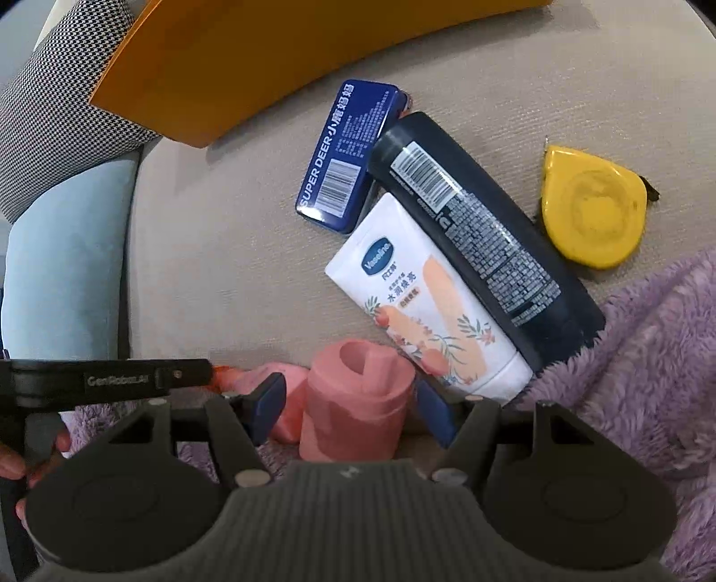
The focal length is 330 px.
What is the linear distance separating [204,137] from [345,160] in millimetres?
148

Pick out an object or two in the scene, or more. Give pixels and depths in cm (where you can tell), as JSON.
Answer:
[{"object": "yellow tape measure", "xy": [591, 211], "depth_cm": 10.8}, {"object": "light blue cushion", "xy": [63, 260]}, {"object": "fluffy purple blanket", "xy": [649, 358]}, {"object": "white lotion tube", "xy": [425, 305], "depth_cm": 14.3}, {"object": "orange box", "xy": [278, 58], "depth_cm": 15.0}, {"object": "long black tube", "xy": [483, 233], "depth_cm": 12.6}]

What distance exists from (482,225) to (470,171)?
2.5cm

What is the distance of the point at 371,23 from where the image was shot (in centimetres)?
12.7

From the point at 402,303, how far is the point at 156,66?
0.661 feet

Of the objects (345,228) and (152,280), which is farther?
(152,280)

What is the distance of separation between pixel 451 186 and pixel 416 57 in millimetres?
107

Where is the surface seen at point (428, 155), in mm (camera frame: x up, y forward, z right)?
(65, 131, 28)

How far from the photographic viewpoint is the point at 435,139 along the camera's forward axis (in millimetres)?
132

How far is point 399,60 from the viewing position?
166mm

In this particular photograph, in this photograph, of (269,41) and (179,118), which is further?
(179,118)

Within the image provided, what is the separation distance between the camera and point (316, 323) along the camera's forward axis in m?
0.207

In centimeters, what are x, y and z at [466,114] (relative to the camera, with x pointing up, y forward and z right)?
(10.5, 15.4, 5.7)

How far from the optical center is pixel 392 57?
0.167 m

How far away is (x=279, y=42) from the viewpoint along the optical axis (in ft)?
0.447

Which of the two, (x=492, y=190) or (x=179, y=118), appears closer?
(x=492, y=190)

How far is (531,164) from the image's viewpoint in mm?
141

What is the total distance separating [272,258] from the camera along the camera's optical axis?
22.6 cm
